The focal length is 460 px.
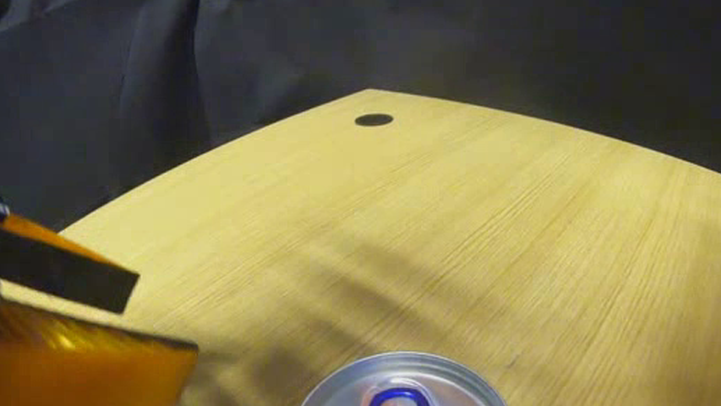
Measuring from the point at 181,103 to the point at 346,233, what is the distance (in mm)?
500

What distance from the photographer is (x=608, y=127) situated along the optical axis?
54.0 centimetres

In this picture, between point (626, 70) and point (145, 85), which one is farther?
point (145, 85)

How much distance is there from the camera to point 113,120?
0.688m

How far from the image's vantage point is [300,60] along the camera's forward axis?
26.56 inches

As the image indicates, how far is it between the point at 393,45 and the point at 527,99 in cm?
21.7

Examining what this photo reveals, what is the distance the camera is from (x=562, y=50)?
1.713 feet

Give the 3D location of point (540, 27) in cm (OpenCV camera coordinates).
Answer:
(22.6, -28.0, 52.2)

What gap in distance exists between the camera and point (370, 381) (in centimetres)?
10.9

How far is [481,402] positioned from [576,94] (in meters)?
0.568

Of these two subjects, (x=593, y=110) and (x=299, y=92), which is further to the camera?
(x=299, y=92)

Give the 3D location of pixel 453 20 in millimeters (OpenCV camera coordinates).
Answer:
(125, -311, 596)

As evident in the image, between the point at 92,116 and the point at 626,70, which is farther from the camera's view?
the point at 92,116

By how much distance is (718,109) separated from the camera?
0.397m

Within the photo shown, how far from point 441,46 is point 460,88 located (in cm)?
8.1

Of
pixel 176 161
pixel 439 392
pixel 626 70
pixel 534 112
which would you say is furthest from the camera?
pixel 176 161

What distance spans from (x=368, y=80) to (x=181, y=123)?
1.096 ft

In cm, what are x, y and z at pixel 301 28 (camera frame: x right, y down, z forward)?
(-9.3, -31.0, 64.0)

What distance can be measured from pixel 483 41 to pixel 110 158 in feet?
2.107

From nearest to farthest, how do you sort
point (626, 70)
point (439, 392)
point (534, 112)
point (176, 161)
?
1. point (439, 392)
2. point (626, 70)
3. point (534, 112)
4. point (176, 161)

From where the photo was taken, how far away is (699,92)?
0.406 metres

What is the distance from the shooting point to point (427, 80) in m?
0.668

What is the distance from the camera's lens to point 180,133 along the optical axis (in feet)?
2.478
